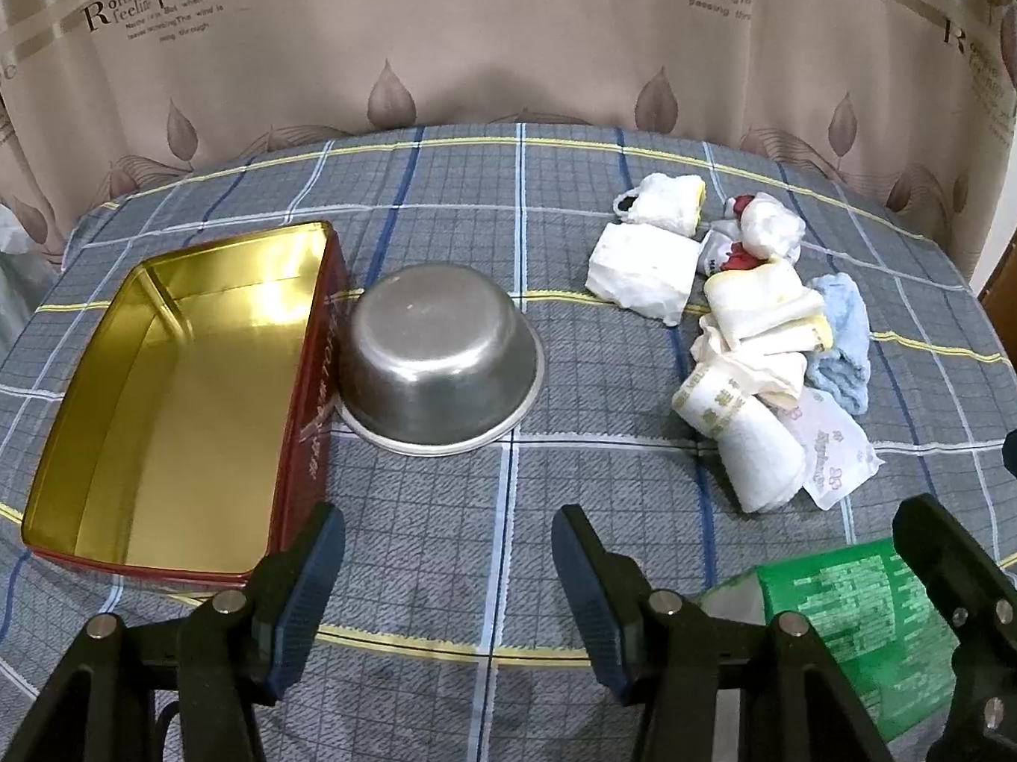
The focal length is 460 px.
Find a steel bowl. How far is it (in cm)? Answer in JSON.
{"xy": [443, 363], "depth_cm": 22.1}
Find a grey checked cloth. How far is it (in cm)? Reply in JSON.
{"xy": [447, 713], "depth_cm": 15.7}
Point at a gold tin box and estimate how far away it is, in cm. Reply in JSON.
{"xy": [186, 451], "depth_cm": 24.4}
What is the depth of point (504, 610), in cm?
18.4
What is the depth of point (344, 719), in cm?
15.7
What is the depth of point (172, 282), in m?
0.313
